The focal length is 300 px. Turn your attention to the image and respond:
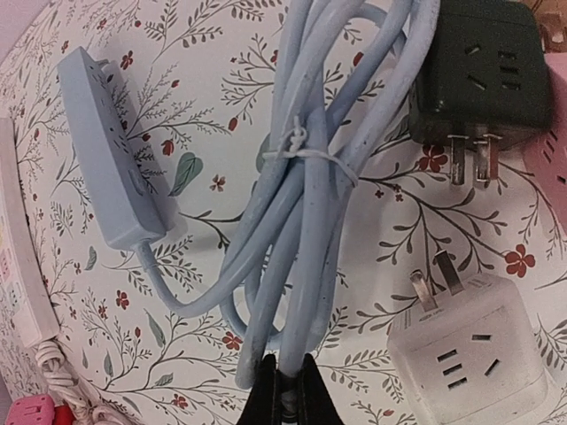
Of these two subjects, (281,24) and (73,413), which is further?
(73,413)

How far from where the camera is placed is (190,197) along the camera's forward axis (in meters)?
0.190

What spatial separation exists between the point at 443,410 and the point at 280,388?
0.222 feet

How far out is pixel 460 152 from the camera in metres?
0.130

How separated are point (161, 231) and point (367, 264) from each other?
129mm

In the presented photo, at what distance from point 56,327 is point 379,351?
1.070ft

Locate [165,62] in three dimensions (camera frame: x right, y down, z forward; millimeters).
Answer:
(-90, -112, 197)

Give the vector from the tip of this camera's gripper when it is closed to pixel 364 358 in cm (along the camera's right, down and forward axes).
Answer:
(4.5, 3.2, 6.3)

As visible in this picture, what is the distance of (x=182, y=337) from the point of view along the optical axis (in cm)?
19.7

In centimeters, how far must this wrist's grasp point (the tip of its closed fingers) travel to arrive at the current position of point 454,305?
6.8

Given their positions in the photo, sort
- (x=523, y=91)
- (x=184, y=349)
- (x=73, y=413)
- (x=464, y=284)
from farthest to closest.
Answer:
(x=73, y=413) > (x=184, y=349) > (x=464, y=284) > (x=523, y=91)

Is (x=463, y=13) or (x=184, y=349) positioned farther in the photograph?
(x=184, y=349)

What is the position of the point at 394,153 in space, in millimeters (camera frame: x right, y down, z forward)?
(58, -30, 150)

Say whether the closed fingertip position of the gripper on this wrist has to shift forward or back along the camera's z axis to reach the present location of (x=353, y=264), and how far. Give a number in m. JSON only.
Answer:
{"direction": "forward", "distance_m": 0.065}

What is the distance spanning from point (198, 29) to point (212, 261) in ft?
0.544

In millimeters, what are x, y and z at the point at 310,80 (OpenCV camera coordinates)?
(7, -37, 79)

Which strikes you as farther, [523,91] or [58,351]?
[58,351]

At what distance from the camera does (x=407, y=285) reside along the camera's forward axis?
0.489 feet

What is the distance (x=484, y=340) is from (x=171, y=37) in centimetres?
26.5

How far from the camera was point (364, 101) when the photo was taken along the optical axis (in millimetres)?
153

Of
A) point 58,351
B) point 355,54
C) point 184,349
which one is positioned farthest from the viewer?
point 58,351

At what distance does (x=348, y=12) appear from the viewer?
0.072 m

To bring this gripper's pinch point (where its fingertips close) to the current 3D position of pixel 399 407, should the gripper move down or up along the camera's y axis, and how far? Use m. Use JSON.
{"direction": "down", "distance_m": 0.068}

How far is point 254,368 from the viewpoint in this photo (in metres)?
0.087

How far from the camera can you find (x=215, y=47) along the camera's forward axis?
0.183 metres

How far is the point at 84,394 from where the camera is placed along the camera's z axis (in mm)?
253

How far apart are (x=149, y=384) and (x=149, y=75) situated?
25.5 centimetres
